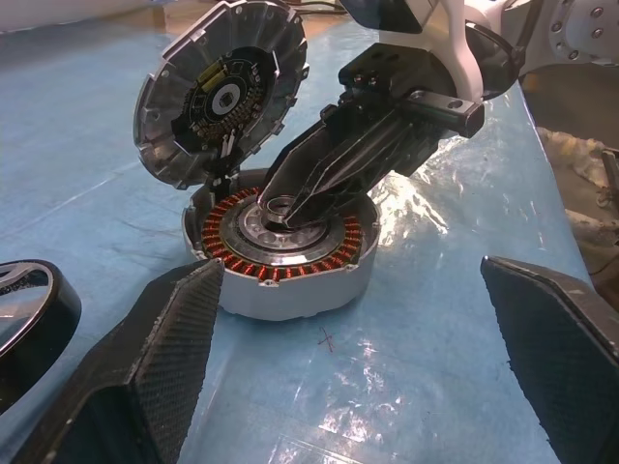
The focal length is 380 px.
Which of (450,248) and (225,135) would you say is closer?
(225,135)

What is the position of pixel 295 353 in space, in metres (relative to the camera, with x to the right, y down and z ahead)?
(-0.008, 0.051, 0.164)

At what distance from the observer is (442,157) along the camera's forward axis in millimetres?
321

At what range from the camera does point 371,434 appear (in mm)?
139

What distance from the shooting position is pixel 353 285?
0.566 ft

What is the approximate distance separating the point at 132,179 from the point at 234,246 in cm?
13.4

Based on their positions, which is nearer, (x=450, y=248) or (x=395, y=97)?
(x=395, y=97)

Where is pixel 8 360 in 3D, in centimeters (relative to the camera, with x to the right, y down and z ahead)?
(-8.3, 3.4, 10.2)

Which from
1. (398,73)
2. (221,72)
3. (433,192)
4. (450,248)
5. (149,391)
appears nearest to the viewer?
(149,391)

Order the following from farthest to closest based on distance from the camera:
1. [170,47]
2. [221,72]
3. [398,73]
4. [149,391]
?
1. [398,73]
2. [221,72]
3. [170,47]
4. [149,391]

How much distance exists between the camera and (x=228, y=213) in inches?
7.40

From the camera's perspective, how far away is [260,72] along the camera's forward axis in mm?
168

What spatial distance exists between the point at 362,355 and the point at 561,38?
0.696 feet

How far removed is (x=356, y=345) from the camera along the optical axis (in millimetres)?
169

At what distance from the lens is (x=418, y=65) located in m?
0.173

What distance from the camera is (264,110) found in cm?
18.5

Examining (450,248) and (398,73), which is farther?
(450,248)

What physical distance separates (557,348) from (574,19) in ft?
0.721

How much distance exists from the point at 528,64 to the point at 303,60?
0.143m

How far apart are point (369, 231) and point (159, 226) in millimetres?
124

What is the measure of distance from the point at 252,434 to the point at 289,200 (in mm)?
107

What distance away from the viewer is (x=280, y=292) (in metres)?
0.158

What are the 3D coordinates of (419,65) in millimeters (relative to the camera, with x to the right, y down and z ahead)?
(48, -78, 173)
